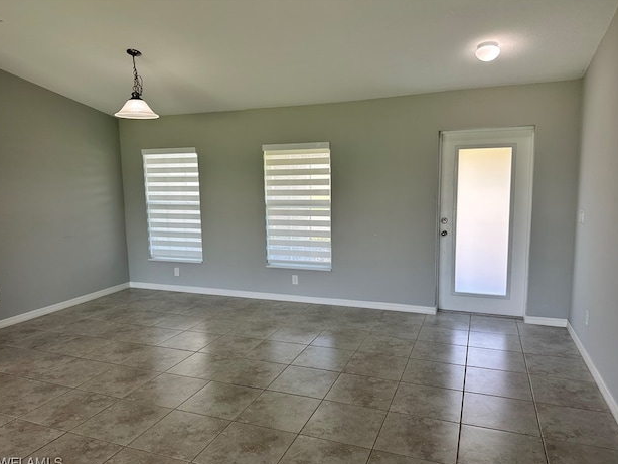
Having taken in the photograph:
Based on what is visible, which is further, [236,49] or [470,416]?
[236,49]

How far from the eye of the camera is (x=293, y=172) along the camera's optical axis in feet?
15.5

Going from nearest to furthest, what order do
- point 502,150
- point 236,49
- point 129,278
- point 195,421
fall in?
point 195,421 < point 236,49 < point 502,150 < point 129,278

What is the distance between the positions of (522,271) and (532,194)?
0.81m

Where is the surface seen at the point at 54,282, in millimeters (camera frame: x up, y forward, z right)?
(-602, 4663, -3035)

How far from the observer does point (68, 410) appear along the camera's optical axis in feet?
8.31

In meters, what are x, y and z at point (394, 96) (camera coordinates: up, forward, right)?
(1.45, 4.20, 0.91)

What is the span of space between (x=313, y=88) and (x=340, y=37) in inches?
39.9

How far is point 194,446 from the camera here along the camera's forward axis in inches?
84.3

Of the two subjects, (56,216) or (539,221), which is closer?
(539,221)

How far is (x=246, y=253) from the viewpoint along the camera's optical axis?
506cm

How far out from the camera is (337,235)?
463 cm

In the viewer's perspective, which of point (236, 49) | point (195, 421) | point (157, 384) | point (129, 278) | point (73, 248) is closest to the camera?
point (195, 421)

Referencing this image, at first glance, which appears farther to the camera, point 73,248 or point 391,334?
point 73,248

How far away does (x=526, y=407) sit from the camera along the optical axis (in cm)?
249

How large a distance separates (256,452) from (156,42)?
3209mm

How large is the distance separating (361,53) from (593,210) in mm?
2243

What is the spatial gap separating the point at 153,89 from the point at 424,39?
116 inches

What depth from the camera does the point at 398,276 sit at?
4.43 metres

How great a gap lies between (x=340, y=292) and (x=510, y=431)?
2.62 meters

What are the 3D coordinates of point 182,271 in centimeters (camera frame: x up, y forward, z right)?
(-55, 542, -175)

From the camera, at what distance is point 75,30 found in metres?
3.25

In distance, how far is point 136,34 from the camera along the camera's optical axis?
3226 millimetres
